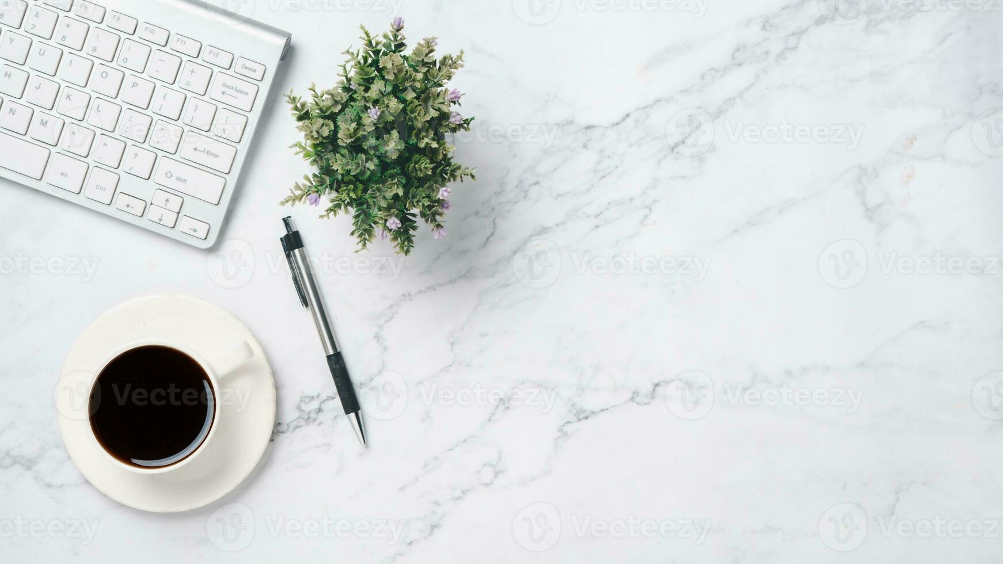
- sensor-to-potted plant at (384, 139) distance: 0.469 meters
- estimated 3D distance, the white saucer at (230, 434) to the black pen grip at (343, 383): 0.072 meters
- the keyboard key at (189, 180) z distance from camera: 0.524 meters
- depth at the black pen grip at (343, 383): 0.540 meters
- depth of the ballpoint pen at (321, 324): 0.539 meters
